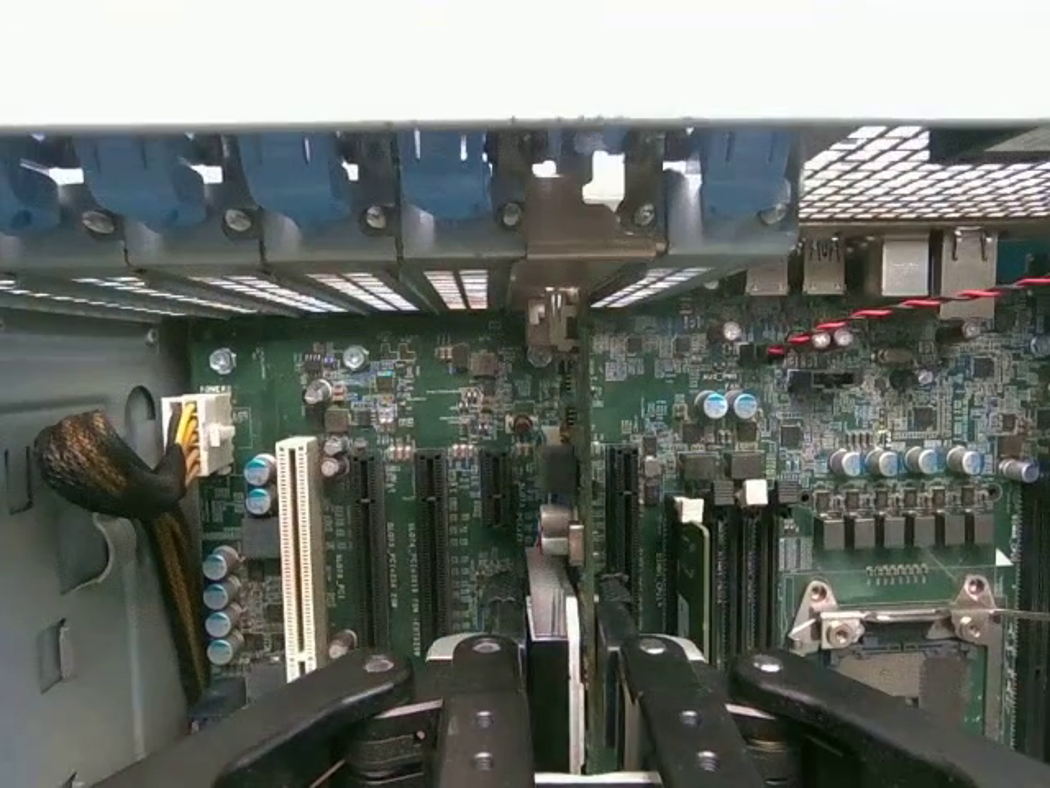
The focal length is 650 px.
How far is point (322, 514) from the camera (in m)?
0.207
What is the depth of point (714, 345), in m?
0.212
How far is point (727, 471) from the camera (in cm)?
21.2
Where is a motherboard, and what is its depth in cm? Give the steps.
Pixel: (850, 458)
Edge pixels: (201, 503), (1021, 517)
Apparent size = sqrt((1021 - 201)^2 + (517 - 503)^2) = 820 px
Physical size: about 27.5 cm
Depth = focal length * physical size / apparent size = 650 * 27.5 / 820 = 21.8 cm
